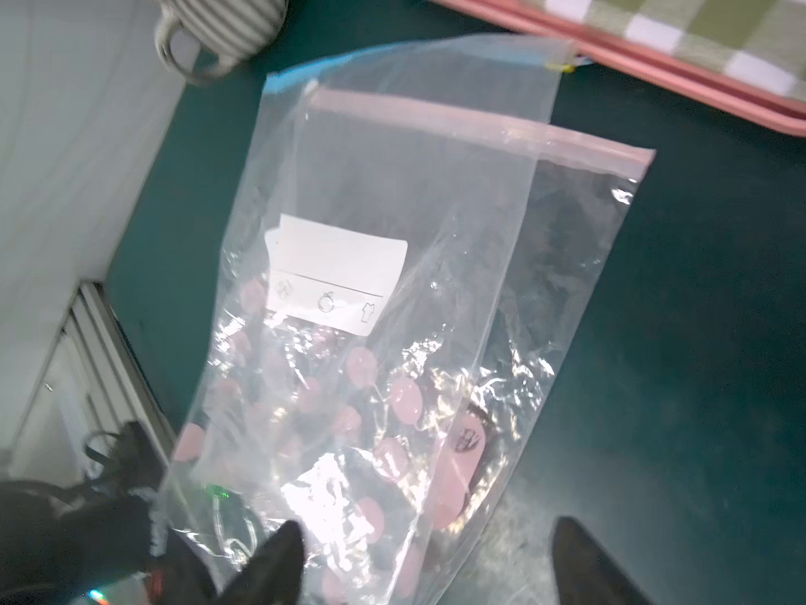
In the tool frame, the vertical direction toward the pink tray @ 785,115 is up.
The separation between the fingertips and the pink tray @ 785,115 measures 20.9 centimeters.
